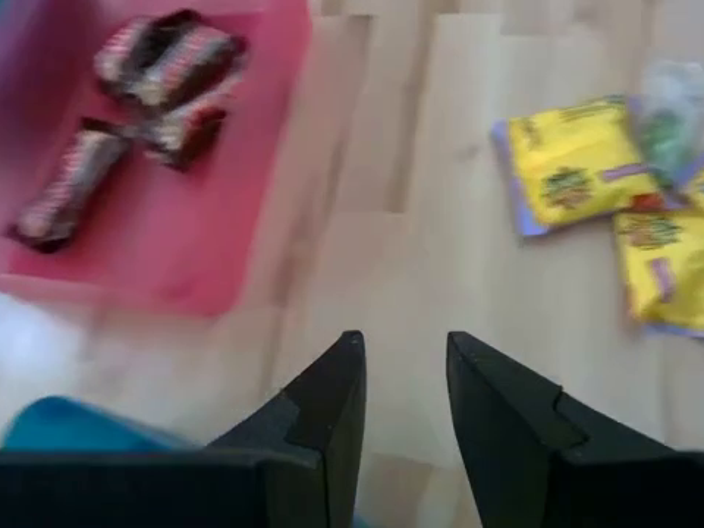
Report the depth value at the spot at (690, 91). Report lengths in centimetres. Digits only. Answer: 26.5
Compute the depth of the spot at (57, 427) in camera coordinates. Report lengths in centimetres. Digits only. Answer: 20.2
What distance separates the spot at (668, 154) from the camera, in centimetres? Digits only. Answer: 24.1
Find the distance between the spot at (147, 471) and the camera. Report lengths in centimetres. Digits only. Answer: 3.5
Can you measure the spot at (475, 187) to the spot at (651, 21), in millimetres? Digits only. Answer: 159
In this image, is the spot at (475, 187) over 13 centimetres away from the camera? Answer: Yes
